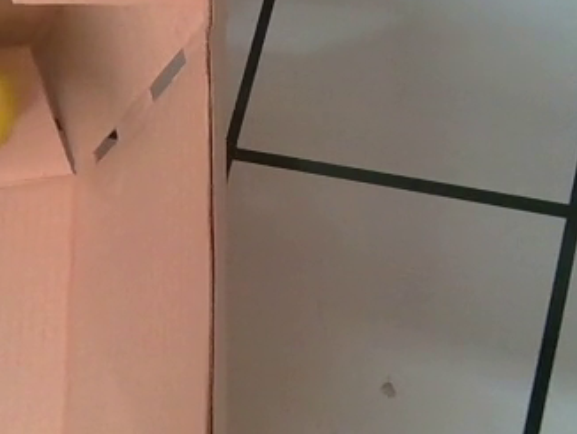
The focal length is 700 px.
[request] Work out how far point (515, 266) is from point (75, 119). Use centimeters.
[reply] 12.4 cm
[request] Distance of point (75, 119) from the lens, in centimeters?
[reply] 16.7 cm
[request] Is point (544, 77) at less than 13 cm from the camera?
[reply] no
